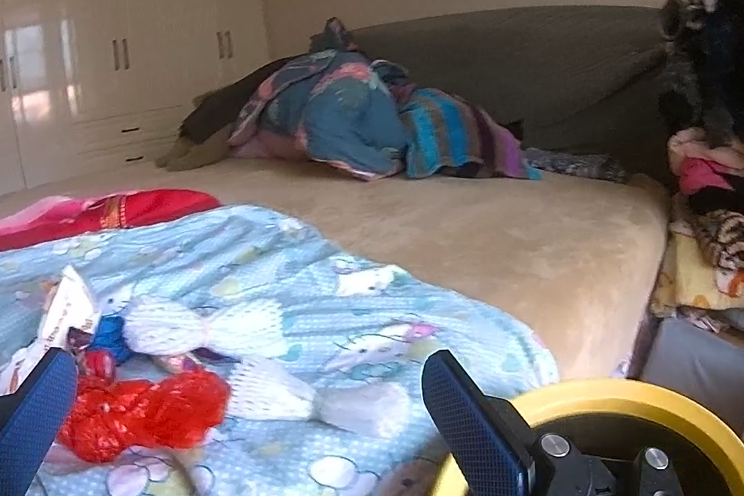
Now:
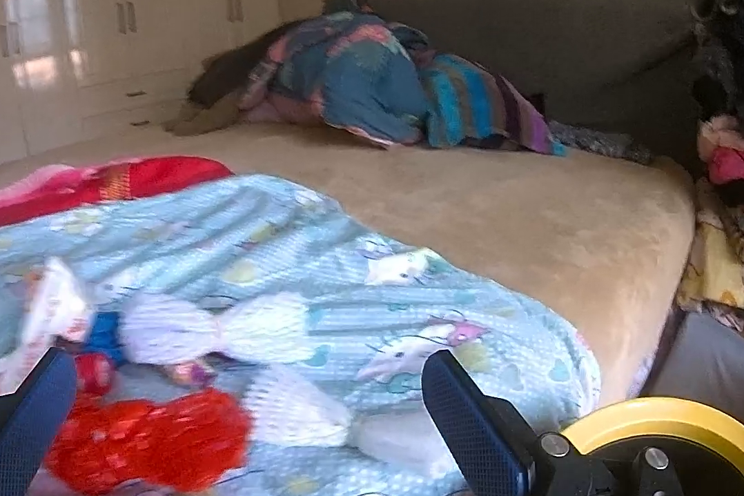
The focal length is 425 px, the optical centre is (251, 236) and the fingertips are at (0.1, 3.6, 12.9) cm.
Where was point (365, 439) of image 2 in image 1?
[327, 411]
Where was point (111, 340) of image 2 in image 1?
[114, 338]
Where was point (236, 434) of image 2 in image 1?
[219, 402]
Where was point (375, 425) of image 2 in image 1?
[335, 398]
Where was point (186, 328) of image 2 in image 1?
[179, 325]
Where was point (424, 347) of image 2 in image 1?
[384, 344]
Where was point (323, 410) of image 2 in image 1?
[291, 388]
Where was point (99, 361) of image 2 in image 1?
[102, 356]
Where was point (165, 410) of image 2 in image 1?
[160, 385]
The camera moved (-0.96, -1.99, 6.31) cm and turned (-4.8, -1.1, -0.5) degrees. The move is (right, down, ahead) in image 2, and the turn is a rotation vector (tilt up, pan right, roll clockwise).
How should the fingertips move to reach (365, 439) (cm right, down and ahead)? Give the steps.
Match in image 1: (327, 411)
Lens distortion: too large to triangulate
Estimated depth: about 22.5 cm
Right of the camera: about 6.8 cm
Down from the camera: about 12.0 cm
From the fingertips = (right, down, depth) - fingertips = (6.8, 12.0, 22.5) - (0.1, 3.6, 12.9) = (6.7, 8.4, 9.6) cm
Between the fingers? no
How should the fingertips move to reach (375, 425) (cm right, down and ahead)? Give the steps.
Match in image 1: (335, 398)
Lens distortion: too large to triangulate
Estimated depth: about 22.7 cm
Right of the camera: about 7.4 cm
Down from the camera: about 11.2 cm
From the fingertips = (right, down, depth) - fingertips = (7.4, 11.2, 22.7) - (0.1, 3.6, 12.9) = (7.3, 7.6, 9.8) cm
Between the fingers? no
